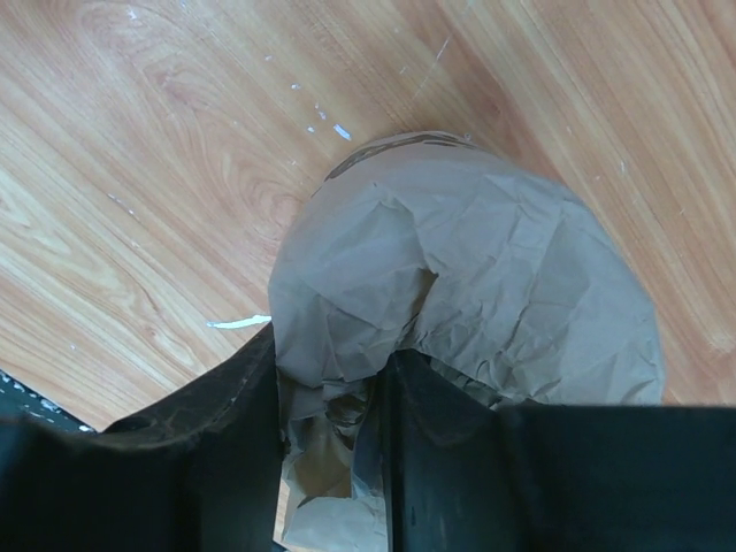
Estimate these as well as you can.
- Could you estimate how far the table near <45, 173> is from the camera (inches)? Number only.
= 8.1
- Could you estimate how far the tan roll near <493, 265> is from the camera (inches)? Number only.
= 4.8
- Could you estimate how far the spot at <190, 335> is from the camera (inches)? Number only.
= 9.8
